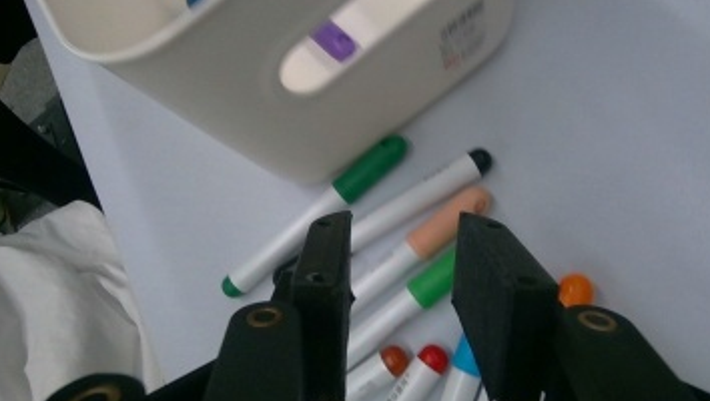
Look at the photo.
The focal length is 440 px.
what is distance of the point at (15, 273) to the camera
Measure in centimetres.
It's 37.6 cm away.
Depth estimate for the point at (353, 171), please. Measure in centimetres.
24.5 cm or so.
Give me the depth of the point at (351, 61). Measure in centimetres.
Estimated at 17.9 cm.
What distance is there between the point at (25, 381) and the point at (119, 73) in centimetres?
Roughly 31.6 cm.
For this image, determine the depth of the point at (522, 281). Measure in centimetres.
That's 7.2 cm.
